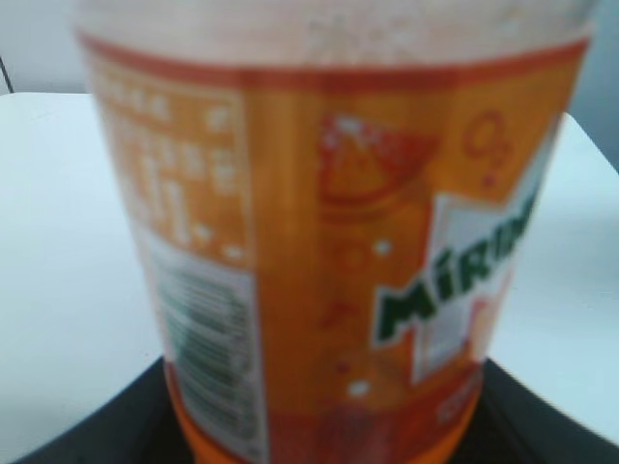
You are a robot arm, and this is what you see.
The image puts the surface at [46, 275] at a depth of 282 mm.
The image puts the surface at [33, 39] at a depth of 536 mm.
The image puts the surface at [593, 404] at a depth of 200 mm.
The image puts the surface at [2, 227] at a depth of 324 mm.
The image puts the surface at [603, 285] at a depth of 257 mm.
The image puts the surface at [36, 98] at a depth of 533 mm.
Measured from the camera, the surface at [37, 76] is 558 mm away.
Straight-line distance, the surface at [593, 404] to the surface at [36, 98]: 577 mm.
